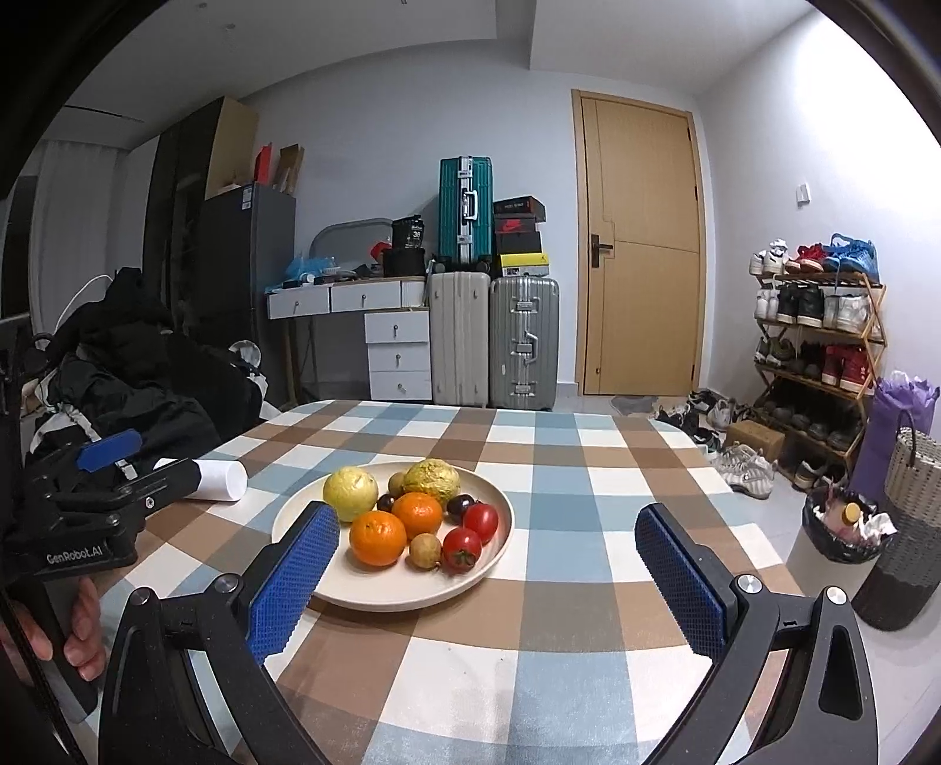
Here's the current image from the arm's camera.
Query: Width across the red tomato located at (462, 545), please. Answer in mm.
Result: 27 mm
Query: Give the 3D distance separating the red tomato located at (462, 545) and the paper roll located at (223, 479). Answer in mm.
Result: 261 mm
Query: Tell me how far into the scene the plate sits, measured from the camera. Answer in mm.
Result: 223 mm
